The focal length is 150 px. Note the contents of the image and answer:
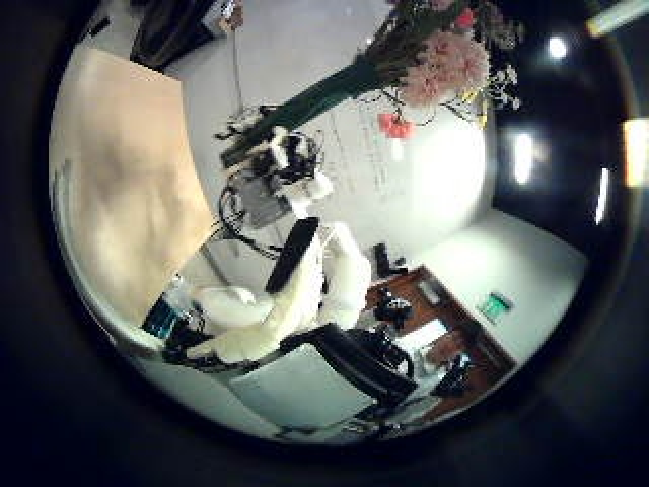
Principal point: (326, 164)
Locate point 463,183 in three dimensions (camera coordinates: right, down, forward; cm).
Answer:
(154.8, 21.1, 136.1)

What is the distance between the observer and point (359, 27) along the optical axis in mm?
1013

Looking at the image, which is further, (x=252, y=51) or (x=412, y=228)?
(x=412, y=228)

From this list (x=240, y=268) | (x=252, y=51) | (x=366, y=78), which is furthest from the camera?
(x=240, y=268)

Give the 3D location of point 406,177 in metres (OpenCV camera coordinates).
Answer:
(0.691, 0.108, 1.237)

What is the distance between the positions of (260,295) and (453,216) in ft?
7.632

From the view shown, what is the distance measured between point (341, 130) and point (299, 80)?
49.1 centimetres

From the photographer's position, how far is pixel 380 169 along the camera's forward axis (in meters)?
1.191

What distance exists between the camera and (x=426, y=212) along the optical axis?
4.343 feet

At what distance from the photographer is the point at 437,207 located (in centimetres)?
134.0

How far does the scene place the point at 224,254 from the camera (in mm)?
1128

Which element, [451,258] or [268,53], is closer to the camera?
[268,53]

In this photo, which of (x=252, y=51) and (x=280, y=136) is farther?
(x=252, y=51)

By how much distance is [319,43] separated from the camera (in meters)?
1.003

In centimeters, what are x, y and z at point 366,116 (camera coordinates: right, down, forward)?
(30.0, -37.0, 112.6)

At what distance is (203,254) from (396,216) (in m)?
1.878

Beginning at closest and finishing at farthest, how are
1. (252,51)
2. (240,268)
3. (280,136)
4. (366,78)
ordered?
(366,78)
(280,136)
(252,51)
(240,268)

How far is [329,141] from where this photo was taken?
1111 mm

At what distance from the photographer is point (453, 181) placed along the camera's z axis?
52.45 inches

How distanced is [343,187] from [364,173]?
19.3 cm

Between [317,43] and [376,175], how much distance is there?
1151mm

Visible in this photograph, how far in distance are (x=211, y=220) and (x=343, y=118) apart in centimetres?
104.8

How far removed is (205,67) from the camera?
35.39 inches
